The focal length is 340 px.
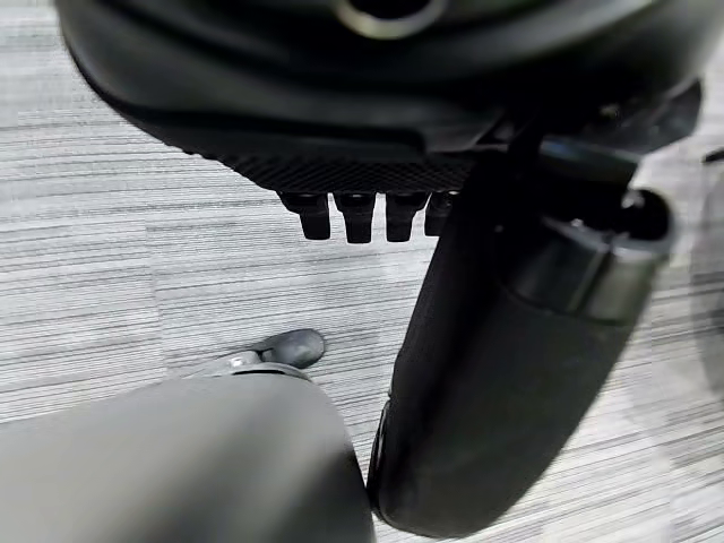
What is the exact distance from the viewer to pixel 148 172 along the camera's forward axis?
21.95 inches

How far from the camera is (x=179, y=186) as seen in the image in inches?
22.24

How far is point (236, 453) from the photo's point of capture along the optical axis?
86 mm

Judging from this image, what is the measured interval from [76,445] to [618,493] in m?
0.961

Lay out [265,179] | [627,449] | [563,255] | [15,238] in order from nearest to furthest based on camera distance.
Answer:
1. [563,255]
2. [265,179]
3. [15,238]
4. [627,449]

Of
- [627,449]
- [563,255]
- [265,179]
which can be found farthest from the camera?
[627,449]

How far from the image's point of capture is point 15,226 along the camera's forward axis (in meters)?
0.517

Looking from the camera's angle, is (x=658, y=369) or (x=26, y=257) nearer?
(x=26, y=257)

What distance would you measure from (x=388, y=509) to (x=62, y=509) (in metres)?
0.067

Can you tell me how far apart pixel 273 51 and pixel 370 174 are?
34mm

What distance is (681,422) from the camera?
782 millimetres

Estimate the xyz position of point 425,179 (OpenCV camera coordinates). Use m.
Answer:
(0.010, -0.024, 0.076)

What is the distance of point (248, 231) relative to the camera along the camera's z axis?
58.1cm

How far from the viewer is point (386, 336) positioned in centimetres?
62.2

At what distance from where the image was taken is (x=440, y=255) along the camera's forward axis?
0.206 feet

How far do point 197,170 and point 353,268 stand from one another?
1.009ft

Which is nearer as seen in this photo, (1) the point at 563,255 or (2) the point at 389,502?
(1) the point at 563,255

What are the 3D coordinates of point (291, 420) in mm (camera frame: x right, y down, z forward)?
(-26, 39, 100)

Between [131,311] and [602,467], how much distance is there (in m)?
0.948

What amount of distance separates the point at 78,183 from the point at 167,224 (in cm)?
14.6

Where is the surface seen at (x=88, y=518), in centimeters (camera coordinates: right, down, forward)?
(-5.7, 4.5, 6.6)

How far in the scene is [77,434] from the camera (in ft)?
0.271

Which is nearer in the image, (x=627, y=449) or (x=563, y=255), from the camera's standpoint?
(x=563, y=255)
